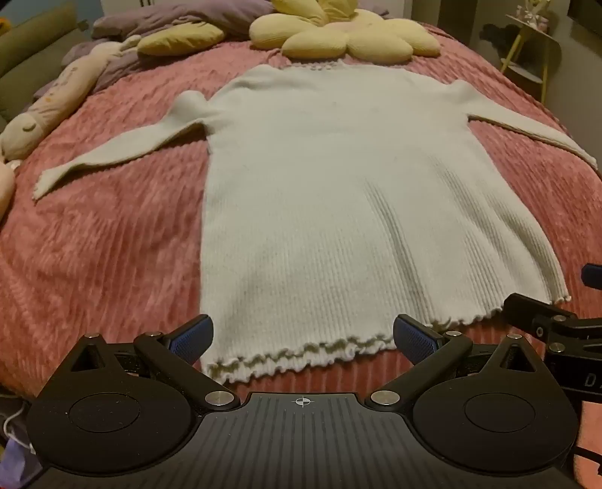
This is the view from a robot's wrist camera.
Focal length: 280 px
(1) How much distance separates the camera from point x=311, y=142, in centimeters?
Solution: 33.6 cm
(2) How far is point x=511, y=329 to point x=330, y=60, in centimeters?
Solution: 62.2 cm
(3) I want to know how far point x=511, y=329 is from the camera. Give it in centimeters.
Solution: 21.1 cm
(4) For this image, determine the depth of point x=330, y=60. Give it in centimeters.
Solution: 53.9 cm
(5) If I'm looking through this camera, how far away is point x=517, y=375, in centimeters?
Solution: 5.6 cm
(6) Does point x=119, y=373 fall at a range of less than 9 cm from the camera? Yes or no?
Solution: yes
